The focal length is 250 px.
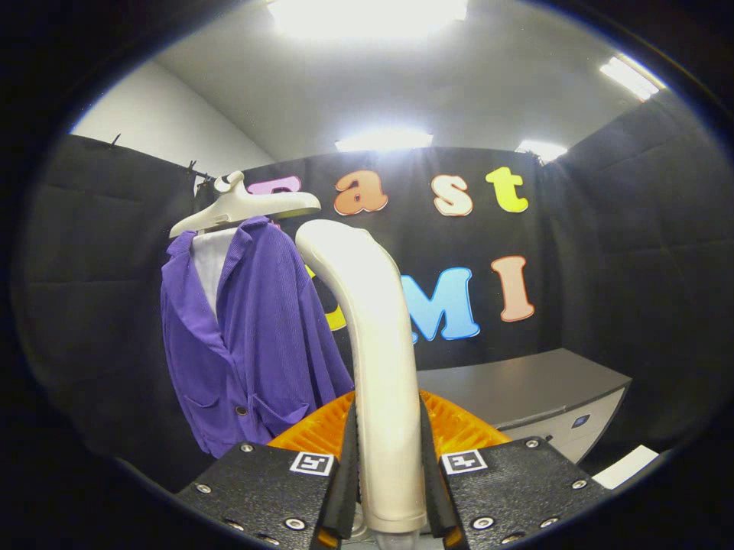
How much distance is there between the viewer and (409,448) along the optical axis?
8.4 cm

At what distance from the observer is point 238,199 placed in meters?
0.449

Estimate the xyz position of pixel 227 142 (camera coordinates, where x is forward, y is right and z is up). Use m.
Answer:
(2.079, -1.579, 1.686)

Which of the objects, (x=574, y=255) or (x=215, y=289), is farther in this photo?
(x=574, y=255)

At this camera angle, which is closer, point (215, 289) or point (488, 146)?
point (215, 289)

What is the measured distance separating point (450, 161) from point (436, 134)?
2.146 m

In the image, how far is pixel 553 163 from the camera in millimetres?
862

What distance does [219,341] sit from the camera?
374mm

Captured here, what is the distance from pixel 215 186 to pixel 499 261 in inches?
41.00

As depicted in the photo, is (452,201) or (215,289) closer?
(215,289)

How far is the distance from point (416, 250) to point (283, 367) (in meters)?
0.766

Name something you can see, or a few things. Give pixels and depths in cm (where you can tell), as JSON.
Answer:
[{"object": "purple jacket", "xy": [248, 336], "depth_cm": 37.5}, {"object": "white sheet", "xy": [625, 467]}, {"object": "grey cabinet", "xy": [532, 389]}, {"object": "pale hanger", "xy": [242, 206]}, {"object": "garment steamer", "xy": [375, 336]}]

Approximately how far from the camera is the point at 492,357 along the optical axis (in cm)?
90.2

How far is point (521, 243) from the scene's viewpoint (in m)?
0.966

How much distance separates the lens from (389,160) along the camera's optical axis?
1080mm

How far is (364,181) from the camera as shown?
41.92 inches

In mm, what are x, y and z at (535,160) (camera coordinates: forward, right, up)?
(1010, 902, 742)

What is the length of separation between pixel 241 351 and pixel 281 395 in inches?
4.36
